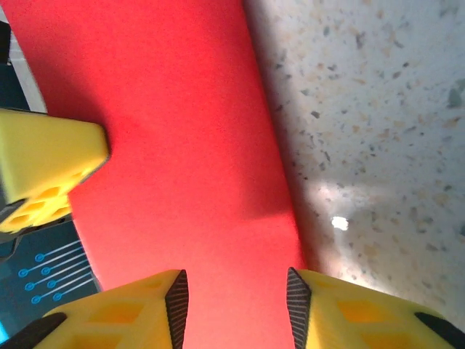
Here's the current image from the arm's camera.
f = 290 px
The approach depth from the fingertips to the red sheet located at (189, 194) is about thirty-one millimetres.
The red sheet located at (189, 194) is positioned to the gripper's left.
